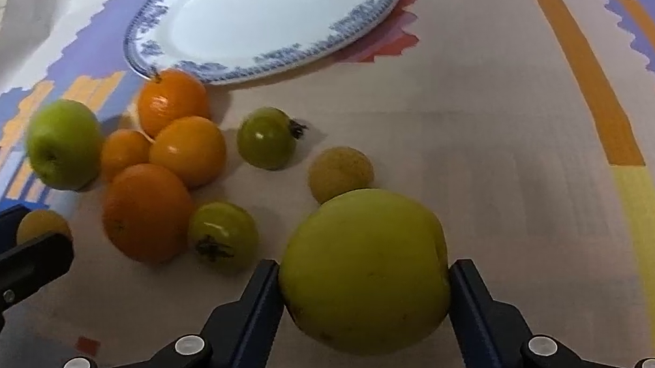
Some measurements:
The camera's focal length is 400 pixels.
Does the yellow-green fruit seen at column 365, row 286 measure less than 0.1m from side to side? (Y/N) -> Y.
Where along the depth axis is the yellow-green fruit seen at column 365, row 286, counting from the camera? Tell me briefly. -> 0.090m or so.
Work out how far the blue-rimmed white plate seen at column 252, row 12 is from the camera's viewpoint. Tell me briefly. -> Roughly 0.284m from the viewpoint.
